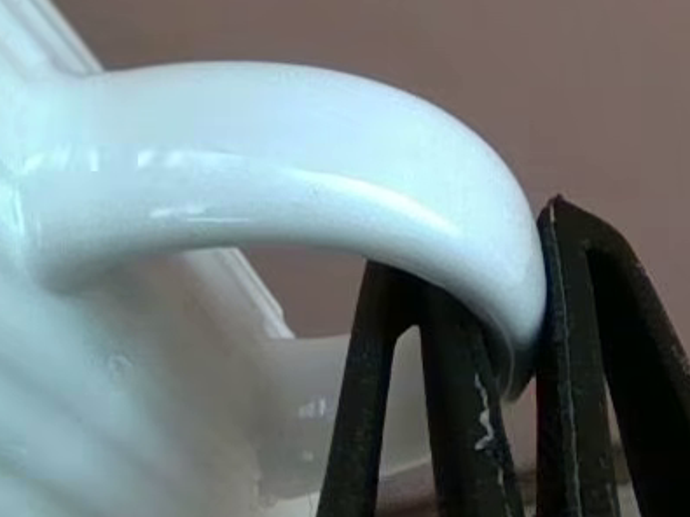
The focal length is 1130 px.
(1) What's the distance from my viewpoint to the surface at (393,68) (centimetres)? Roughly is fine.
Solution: About 39 cm.
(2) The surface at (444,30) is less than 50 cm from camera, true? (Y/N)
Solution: Y.
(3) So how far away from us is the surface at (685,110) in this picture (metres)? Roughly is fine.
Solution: About 0.39 m from the camera.
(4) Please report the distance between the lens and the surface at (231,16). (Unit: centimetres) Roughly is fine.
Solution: Approximately 38 cm.
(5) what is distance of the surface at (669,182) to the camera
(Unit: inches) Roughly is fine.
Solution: Looks like 16 in.
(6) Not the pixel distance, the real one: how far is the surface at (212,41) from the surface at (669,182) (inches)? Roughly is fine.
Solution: I'd say 7 in.
